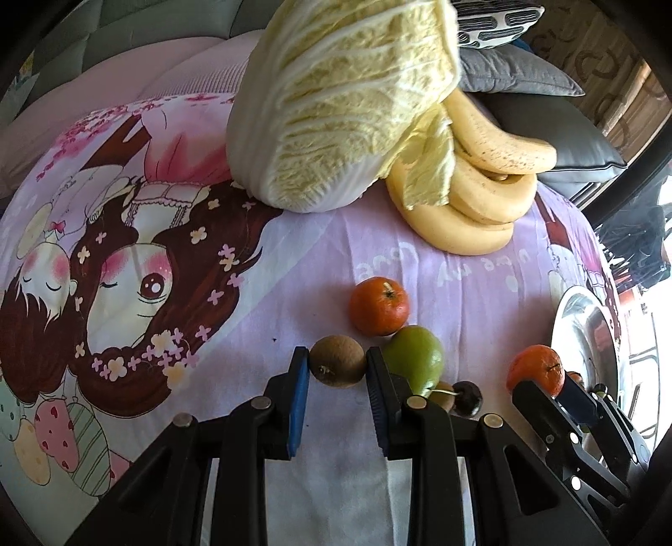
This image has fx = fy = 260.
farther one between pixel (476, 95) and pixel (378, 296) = Pixel (476, 95)
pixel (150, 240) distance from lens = 15 centimeters
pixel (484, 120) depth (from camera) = 13 centimeters
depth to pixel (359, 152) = 11 centimeters
